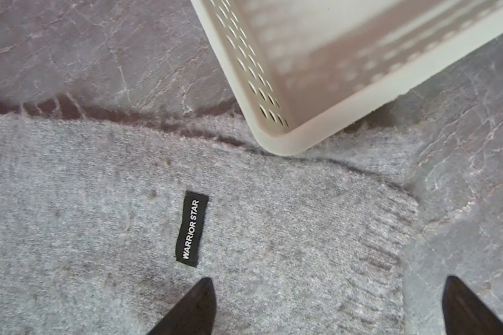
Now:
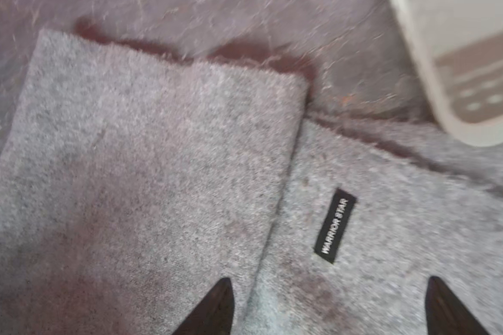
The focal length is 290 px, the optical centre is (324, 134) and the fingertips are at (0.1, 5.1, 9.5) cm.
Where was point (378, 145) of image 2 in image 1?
[218, 139]
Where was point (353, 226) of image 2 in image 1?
[209, 224]
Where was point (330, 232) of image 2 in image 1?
[188, 236]
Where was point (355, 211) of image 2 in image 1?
[209, 209]
